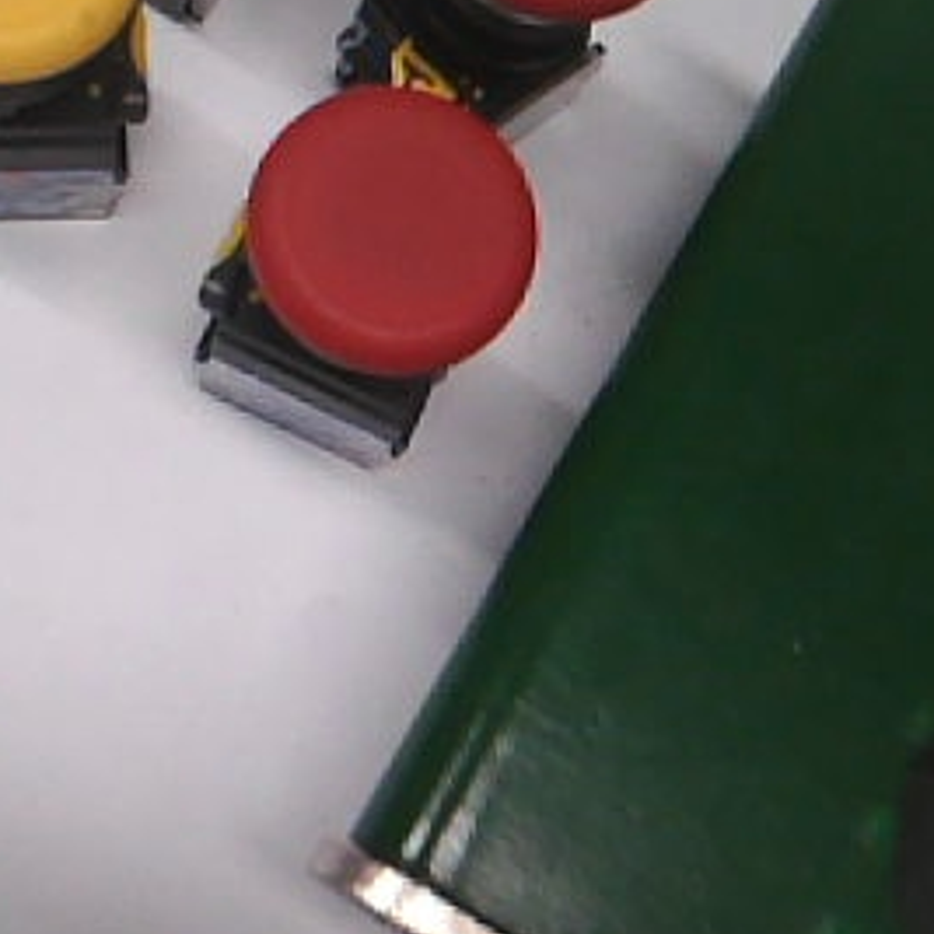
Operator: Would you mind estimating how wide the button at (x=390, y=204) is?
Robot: 3.8 cm
